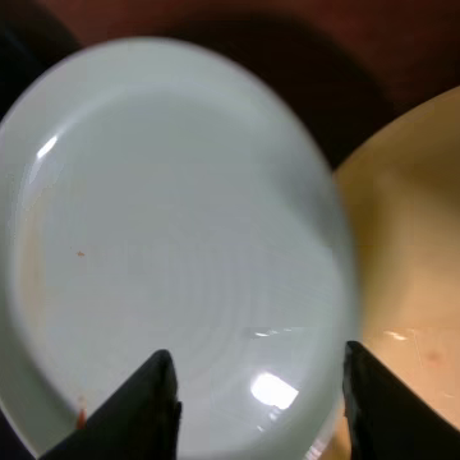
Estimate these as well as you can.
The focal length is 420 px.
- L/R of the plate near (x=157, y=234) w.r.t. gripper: left
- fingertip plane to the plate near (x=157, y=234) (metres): 0.10
